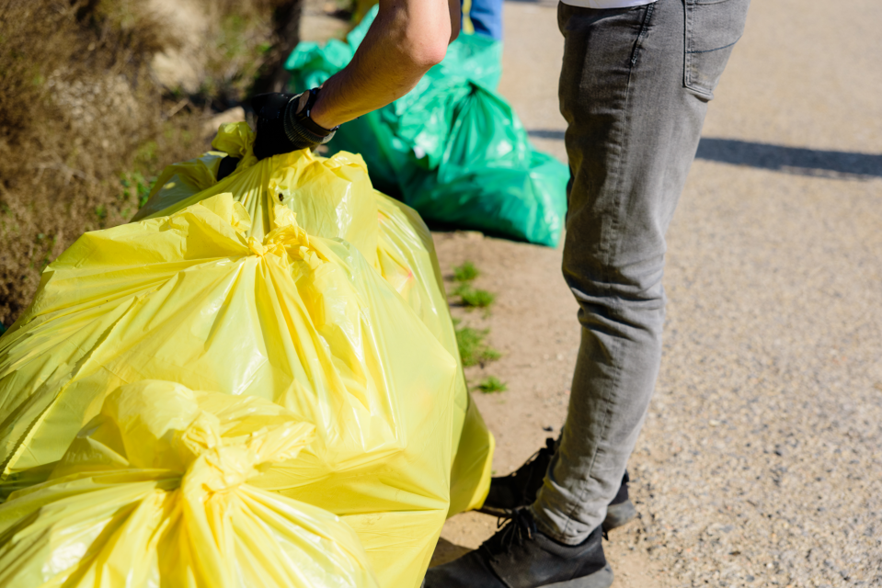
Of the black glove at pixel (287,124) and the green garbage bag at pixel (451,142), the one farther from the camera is the green garbage bag.
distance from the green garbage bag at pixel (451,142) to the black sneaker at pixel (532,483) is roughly 3.9 ft
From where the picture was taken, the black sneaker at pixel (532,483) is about 5.8 ft away.
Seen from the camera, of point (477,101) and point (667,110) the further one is point (477,101).
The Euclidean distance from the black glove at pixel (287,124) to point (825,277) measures 5.7 ft.
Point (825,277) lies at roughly 8.7 ft from the camera.
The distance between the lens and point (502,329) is 7.7 ft.
